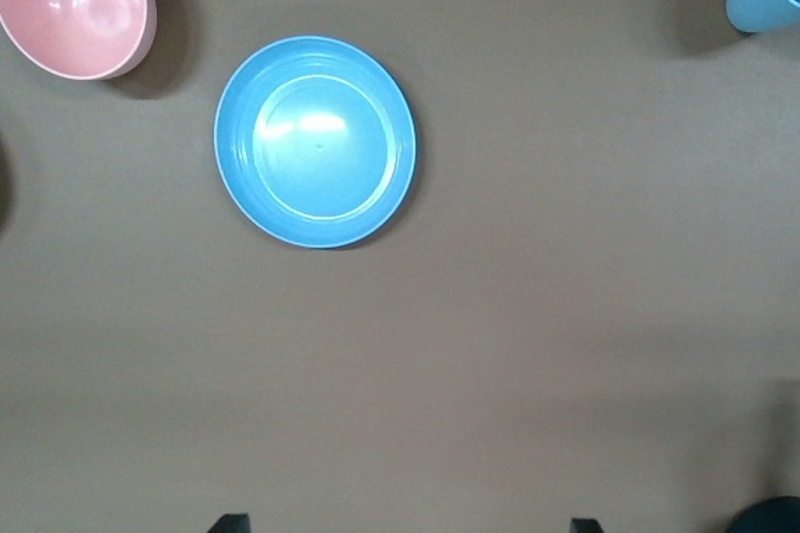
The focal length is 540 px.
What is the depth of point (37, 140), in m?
0.56
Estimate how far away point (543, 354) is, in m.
0.61
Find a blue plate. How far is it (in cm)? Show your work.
Location: (315, 139)
Opposite edges: (314, 37), (314, 246)
Size in the image = 246 - 37 = 209 px
Real size ~ 20.1 cm
Distance = focal length * real size / size in the image = 540 * 20.1 / 209 = 51.9 cm
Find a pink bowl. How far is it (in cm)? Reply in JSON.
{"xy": [76, 37], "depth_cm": 52.3}
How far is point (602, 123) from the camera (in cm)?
54.7
